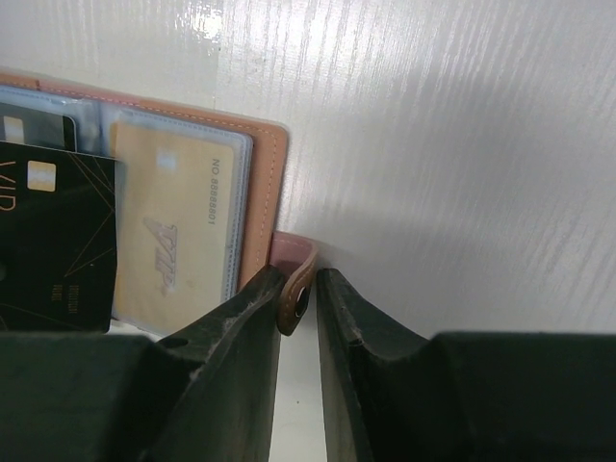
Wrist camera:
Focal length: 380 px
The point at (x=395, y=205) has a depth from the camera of 14.0 cm.
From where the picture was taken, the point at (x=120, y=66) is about 13.7 cm away.
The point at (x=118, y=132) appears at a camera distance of 13.9 cm.
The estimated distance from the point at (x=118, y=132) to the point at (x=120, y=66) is 2.4 cm.
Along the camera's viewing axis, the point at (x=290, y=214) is 14.7 cm out.
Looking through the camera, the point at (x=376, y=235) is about 14.5 cm away.
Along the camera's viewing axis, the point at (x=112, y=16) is 13.2 cm out.
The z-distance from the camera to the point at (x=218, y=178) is 13.9 cm.
